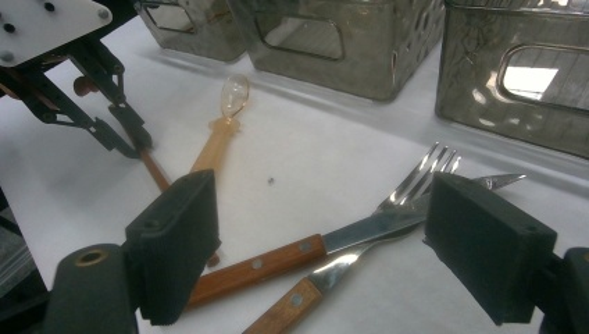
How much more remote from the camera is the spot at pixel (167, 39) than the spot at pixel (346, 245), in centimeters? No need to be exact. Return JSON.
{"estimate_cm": 21}
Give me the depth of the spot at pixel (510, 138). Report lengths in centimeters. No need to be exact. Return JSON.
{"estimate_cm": 18}
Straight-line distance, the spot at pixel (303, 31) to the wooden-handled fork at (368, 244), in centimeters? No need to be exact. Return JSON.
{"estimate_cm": 16}
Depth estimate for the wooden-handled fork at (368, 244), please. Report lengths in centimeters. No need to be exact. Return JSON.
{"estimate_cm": 16}
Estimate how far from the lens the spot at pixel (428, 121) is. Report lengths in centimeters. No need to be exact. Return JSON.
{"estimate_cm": 21}
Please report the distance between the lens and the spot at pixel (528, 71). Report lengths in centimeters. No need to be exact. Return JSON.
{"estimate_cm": 15}
